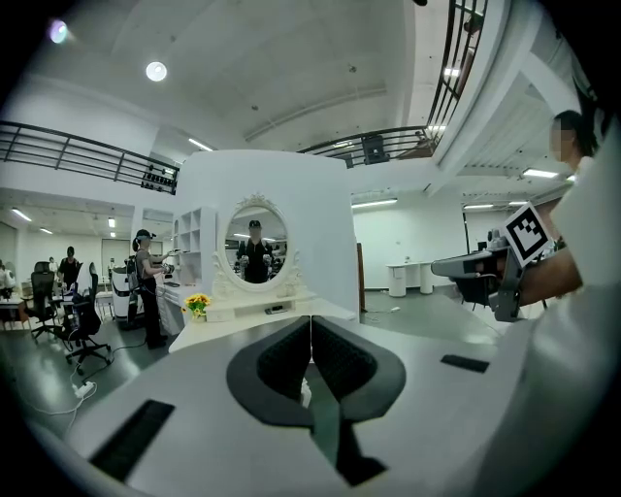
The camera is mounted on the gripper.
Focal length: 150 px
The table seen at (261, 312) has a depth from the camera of 0.9 m.
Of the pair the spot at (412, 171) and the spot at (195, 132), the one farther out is the spot at (195, 132).
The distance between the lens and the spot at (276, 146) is 5.1 m.
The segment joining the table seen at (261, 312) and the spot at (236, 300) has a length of 0.2 m.
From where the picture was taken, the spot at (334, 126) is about 4.3 m away.
